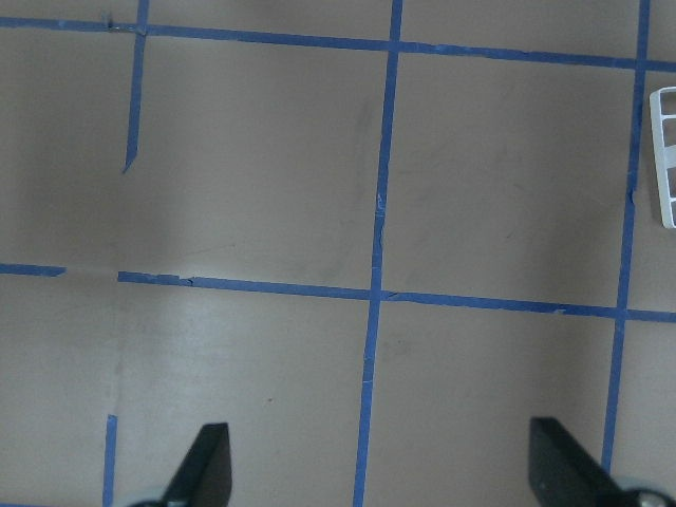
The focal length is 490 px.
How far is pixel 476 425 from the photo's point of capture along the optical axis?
1.573 ft

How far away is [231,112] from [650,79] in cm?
40.3

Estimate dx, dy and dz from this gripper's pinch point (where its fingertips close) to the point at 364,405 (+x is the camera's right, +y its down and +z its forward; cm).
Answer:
(1.2, 9.0, 32.0)

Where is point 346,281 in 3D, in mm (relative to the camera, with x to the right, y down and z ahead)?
(7, 27, 477)

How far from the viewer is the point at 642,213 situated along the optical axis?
0.472 m

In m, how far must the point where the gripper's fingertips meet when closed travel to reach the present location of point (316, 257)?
0.323

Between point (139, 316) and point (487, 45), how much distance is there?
42.5 centimetres

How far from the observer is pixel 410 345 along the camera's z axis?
1.569 ft

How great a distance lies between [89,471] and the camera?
1.590 feet

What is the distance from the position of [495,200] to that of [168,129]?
0.323 meters

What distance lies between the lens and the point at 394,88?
472mm

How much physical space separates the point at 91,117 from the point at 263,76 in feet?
0.564

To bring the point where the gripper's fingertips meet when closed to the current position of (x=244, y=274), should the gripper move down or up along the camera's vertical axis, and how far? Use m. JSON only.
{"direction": "up", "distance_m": 0.038}

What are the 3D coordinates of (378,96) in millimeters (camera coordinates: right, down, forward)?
(37, -151, 472)

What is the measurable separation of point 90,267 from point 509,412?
1.420ft

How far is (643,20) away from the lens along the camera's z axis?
1.535ft

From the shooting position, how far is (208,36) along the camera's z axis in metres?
0.472

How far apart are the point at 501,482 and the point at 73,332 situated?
444mm

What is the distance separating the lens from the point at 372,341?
47.8cm

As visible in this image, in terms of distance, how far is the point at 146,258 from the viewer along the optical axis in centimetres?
47.9

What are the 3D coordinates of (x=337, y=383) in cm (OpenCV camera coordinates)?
(-0.3, 12.7, 48.0)

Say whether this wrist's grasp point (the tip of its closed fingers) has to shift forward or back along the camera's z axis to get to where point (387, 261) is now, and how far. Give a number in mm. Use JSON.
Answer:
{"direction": "forward", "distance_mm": 316}
